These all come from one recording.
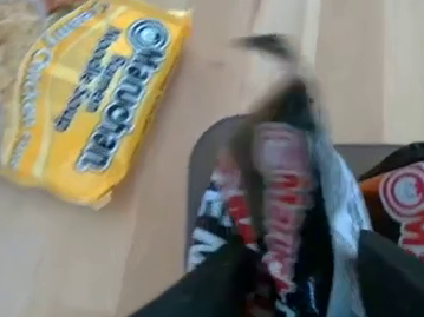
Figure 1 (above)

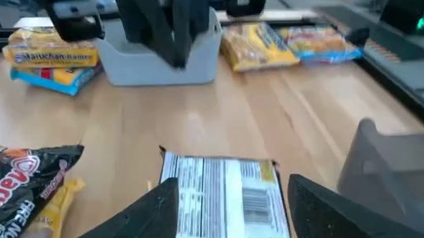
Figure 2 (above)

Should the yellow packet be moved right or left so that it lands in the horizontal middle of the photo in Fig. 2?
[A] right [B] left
[A] right
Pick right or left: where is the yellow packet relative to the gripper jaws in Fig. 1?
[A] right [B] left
[B] left
